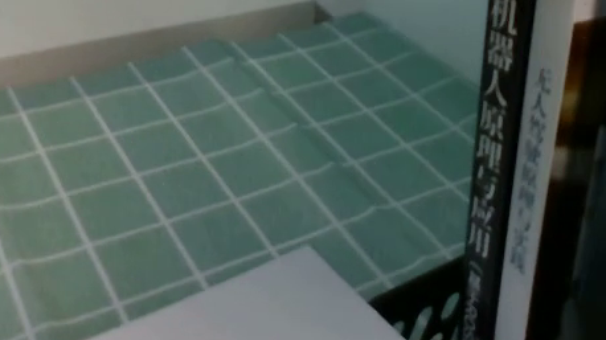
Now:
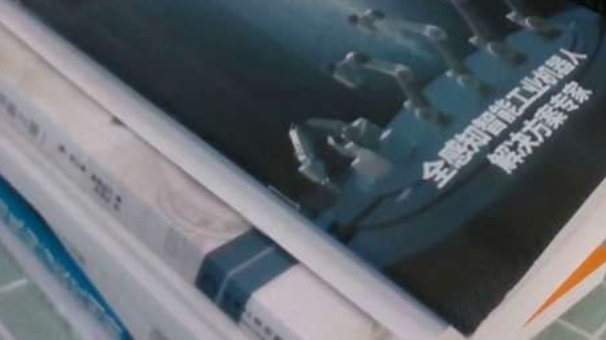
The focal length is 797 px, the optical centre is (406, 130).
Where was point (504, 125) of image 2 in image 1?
out of view
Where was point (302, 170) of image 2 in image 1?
out of view
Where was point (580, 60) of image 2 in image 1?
out of view
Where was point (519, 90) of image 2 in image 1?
out of view
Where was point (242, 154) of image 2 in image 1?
out of view
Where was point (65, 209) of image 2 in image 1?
out of view
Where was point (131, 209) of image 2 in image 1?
out of view
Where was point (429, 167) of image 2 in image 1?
out of view
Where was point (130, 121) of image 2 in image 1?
out of view
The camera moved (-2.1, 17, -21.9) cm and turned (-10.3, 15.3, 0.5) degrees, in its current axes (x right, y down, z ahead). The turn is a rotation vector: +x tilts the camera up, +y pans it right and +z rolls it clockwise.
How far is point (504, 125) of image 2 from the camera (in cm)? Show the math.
In image 1: out of view, so can't triangulate
Depth by eye ≈ 30.3 cm
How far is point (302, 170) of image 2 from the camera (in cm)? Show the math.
In image 1: out of view, so can't triangulate
Depth by eye ≈ 26.5 cm
